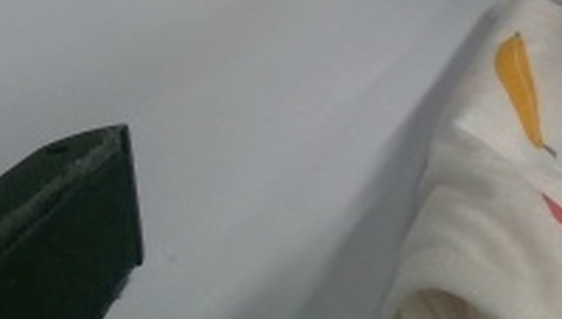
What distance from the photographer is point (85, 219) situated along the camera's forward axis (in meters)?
0.079

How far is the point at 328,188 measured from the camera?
17.2 centimetres

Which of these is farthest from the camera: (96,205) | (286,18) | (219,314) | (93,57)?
(286,18)

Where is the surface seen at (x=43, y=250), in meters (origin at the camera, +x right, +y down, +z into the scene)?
(-0.025, 0.010, 0.071)

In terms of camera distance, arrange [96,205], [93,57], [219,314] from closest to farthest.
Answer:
[96,205]
[219,314]
[93,57]

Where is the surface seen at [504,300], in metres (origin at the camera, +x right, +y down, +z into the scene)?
(0.048, 0.030, 0.126)

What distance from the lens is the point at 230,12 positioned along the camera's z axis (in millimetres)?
197

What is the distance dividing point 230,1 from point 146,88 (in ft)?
0.147

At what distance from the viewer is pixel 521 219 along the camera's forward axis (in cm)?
13.6

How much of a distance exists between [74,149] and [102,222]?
1.0 cm

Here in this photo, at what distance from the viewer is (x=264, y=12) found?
7.91 inches

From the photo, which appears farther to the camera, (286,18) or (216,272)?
(286,18)

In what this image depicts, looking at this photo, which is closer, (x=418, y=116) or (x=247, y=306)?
(x=247, y=306)

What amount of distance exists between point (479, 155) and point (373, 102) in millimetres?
48

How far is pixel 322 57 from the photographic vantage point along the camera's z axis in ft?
0.646

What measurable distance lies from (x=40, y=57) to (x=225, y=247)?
0.072 meters

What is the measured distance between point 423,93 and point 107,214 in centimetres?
13.9

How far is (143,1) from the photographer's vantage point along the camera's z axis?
19.1 centimetres

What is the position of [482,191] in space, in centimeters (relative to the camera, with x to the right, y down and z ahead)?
(4.9, 0.8, 14.3)

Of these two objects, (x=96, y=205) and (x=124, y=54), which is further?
(x=124, y=54)

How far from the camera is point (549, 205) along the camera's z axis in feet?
0.458

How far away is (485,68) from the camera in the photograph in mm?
185
